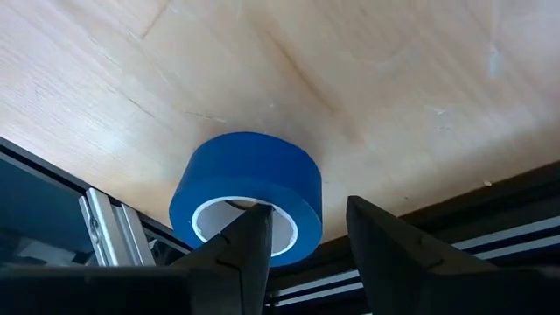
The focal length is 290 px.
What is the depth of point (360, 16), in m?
0.070
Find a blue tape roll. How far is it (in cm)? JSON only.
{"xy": [249, 178], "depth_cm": 8.7}
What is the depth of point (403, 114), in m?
0.089
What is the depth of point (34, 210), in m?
0.135
